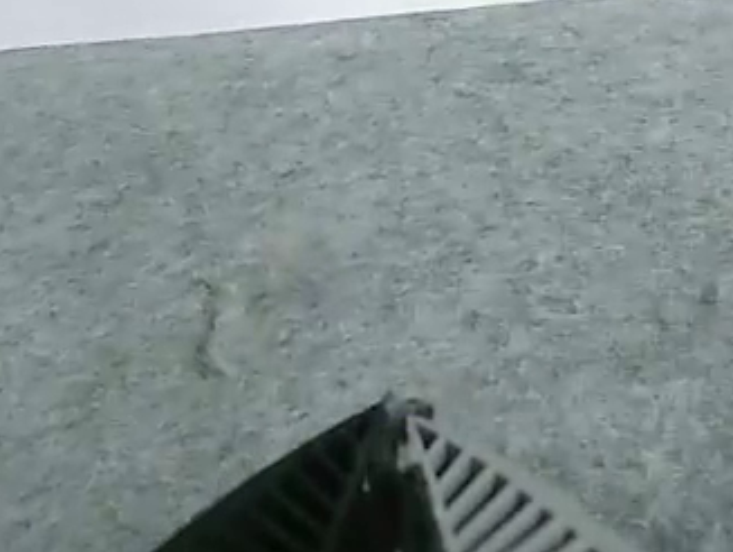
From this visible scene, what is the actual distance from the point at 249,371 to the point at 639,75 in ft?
0.64

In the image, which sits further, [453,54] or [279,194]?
[453,54]

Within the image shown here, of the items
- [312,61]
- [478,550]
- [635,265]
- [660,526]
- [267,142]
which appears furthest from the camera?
[312,61]

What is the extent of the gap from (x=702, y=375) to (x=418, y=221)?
11.0 cm

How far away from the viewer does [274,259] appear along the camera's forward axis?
32.7 cm

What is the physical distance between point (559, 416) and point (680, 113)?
15.2cm

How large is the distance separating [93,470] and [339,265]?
0.316ft

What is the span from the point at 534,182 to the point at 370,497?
233 mm

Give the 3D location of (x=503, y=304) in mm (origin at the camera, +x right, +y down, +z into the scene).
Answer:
(40, 8, 295)

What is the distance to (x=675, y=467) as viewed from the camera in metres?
0.24

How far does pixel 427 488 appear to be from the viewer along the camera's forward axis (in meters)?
0.12

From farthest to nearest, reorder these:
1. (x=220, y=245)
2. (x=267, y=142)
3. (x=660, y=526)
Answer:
(x=267, y=142)
(x=220, y=245)
(x=660, y=526)

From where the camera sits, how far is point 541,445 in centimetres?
25.2

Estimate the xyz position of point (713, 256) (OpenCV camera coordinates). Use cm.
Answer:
(10.4, -0.6, 29.7)

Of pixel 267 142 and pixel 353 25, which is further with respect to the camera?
pixel 353 25

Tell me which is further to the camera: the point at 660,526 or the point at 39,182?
the point at 39,182

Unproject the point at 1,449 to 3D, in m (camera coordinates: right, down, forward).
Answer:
(-0.098, 0.047, 0.282)

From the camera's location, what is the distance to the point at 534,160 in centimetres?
34.9

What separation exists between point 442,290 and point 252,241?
7.1cm

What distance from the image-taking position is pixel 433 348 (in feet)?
0.93

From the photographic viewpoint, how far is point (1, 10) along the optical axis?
0.46 meters

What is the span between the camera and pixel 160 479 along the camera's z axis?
263 mm

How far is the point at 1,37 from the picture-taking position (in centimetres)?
47.2
